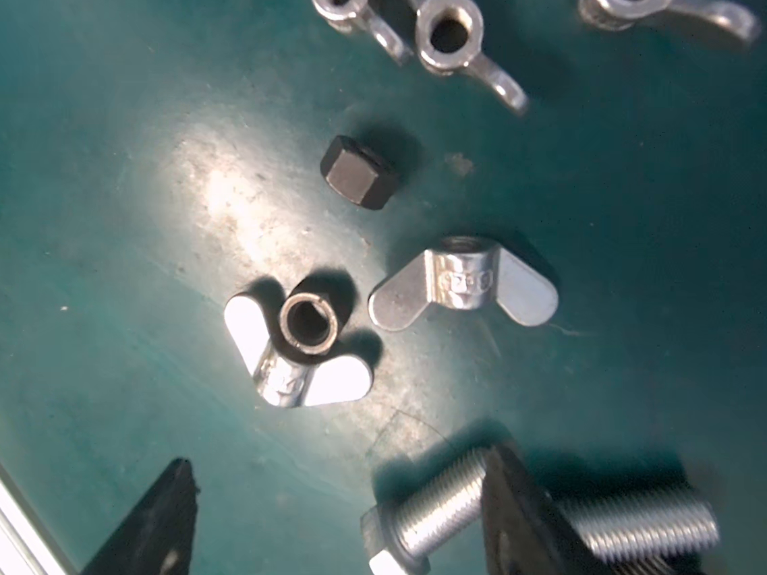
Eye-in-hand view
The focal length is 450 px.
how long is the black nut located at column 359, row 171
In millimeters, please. 22 mm or so.
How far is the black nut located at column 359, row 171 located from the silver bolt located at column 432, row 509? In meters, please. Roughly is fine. About 0.10 m, straight-line.
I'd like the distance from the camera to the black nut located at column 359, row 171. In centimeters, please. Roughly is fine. Close to 13 cm.
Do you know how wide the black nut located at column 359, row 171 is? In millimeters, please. Best guess: 14 mm.
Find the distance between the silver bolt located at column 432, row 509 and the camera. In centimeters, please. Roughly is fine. Maybe 15 cm.
